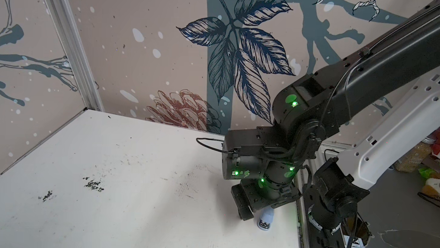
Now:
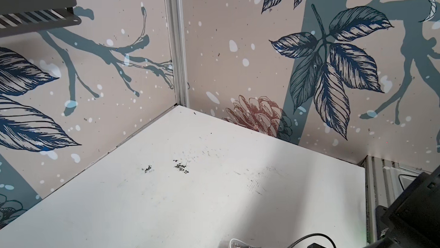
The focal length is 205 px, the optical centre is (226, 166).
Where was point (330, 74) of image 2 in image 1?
[245, 61]
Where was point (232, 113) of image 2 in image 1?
[155, 111]
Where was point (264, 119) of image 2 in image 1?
[191, 113]
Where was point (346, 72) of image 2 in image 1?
[259, 57]
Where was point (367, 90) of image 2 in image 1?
[281, 74]
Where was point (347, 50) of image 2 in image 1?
[256, 35]
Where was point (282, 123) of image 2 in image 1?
[209, 116]
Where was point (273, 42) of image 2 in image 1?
[181, 30]
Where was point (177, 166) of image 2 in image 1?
[88, 185]
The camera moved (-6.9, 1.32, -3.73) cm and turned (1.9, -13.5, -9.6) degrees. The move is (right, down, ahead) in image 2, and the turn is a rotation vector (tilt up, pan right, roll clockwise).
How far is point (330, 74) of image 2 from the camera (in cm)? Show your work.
Match in image 1: (245, 61)
Lens distortion: small, but non-square pixels can throw off triangulation
Depth by eye ≈ 57.8 cm
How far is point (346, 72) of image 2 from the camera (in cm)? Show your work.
Match in image 1: (259, 57)
Lens distortion: small, but non-square pixels can throw off triangulation
Depth by eye ≈ 55.9 cm
